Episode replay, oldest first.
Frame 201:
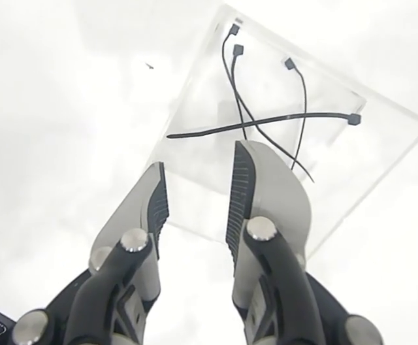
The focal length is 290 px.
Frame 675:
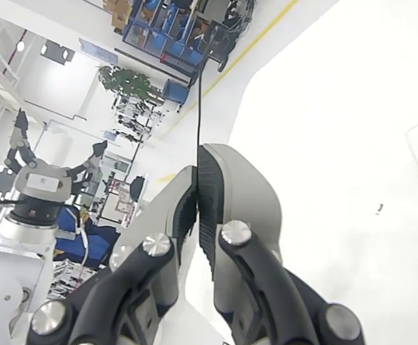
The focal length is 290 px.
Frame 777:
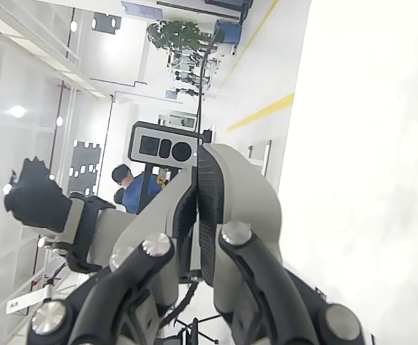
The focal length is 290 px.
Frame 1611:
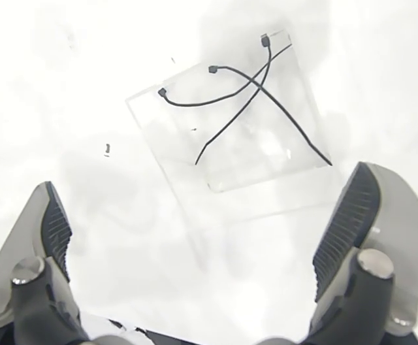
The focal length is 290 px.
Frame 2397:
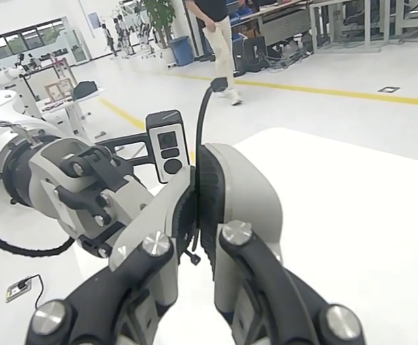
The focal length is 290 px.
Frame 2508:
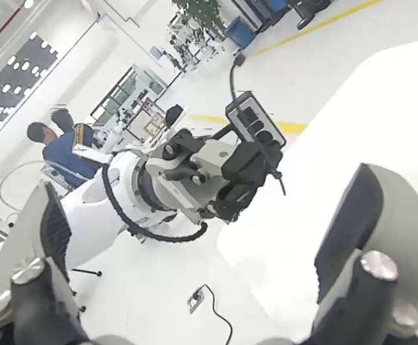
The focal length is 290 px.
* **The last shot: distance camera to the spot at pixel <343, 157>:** 54.0 cm.
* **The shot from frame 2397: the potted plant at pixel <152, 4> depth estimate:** 493.4 cm.
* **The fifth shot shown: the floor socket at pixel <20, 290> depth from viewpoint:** 151.6 cm.
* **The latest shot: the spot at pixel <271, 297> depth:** 45.4 cm.
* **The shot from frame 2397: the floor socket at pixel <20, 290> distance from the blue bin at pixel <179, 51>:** 456.8 cm.
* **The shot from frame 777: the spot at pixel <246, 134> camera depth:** 398.5 cm.
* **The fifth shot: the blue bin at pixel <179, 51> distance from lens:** 509.8 cm.
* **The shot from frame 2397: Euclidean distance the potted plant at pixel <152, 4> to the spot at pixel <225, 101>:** 289.6 cm.
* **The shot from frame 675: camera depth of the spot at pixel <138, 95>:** 556.4 cm.
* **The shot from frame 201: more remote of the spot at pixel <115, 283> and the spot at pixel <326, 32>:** The spot at pixel <326, 32>.
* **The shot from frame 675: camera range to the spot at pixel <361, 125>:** 35.5 cm.
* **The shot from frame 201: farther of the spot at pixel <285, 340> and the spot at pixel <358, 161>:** The spot at pixel <358, 161>.
